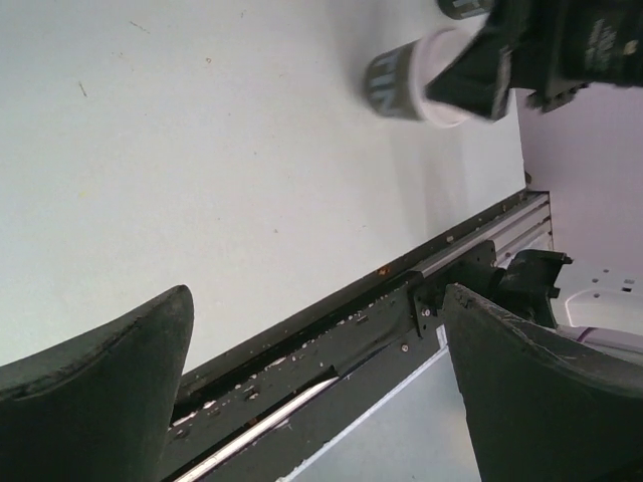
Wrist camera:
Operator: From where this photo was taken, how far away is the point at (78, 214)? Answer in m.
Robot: approx. 0.311 meters
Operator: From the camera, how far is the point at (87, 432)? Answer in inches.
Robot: approx. 3.2 inches
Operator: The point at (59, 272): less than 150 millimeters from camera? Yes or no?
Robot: no
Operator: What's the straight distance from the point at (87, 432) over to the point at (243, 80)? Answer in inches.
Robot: approx. 14.0 inches
